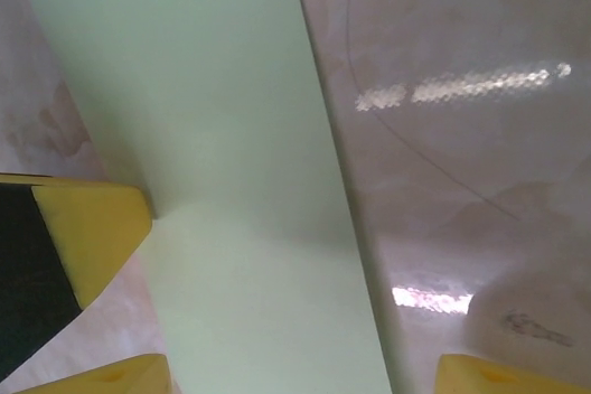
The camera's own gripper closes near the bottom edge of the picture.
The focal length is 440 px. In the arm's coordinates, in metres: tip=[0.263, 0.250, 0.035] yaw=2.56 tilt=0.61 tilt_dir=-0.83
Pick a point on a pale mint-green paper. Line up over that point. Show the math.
Pale mint-green paper: pixel (178, 36)
Going straight down, the gripper lands at: (361, 318)
Gap right in the picture ≈ -0.058 m
Gap up in the picture ≈ 0.071 m
Picture right, in the arm's axes = (cos(yaw), sin(yaw)) = (cos(2.56), sin(2.56)) = (-0.836, 0.549)
Picture up, in the arm's axes = (-sin(yaw), cos(yaw)) = (-0.549, -0.836)
Move = gap right × picture right + gap up × picture up = -0.058 × (-0.836, 0.549) + 0.071 × (-0.549, -0.836) = (0.010, -0.091) m
Target = tip + move = (0.263, 0.250) + (0.010, -0.091) = (0.273, 0.159) m
Length of the move = √(0.010² + (-0.091)²) = 0.092 m
Lined up to begin with (within 0.02 m)? 0.092 ≥ 0.02, so no
